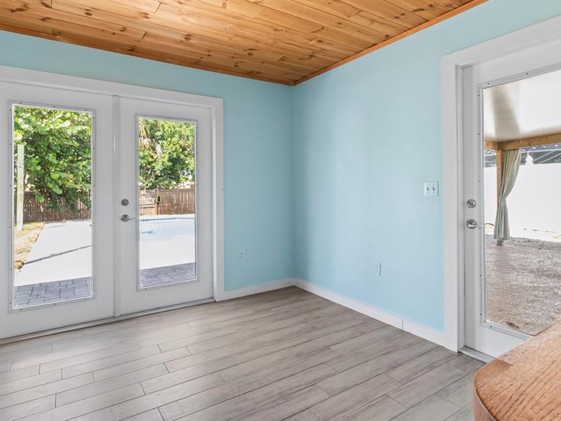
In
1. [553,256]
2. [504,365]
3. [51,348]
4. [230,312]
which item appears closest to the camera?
[504,365]

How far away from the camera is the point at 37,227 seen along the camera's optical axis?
273cm

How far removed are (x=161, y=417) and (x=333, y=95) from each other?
309 cm

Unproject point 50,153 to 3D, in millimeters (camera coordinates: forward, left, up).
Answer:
(2784, 1941, 480)

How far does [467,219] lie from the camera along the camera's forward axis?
7.99 ft

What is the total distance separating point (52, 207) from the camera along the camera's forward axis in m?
2.78

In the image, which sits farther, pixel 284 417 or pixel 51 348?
pixel 51 348

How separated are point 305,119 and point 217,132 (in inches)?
41.1

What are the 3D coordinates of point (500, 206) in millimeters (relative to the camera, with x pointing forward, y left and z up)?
(2293, -1487, 26)

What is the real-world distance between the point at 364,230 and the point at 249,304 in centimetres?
139

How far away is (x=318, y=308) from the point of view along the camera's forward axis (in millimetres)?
3317

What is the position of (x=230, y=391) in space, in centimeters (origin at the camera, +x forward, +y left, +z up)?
(195, 30, -107)

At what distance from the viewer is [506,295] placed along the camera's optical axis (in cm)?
227

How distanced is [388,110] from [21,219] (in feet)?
10.4

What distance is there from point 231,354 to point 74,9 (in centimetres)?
265

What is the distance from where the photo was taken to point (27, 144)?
2.70 meters

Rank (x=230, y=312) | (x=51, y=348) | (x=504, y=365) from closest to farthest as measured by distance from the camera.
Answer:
(x=504, y=365), (x=51, y=348), (x=230, y=312)

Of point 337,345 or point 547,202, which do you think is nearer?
point 547,202

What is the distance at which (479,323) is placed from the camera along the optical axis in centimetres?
238

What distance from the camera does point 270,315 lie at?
3.14 metres

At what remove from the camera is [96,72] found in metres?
2.91

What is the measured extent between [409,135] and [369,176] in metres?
0.52
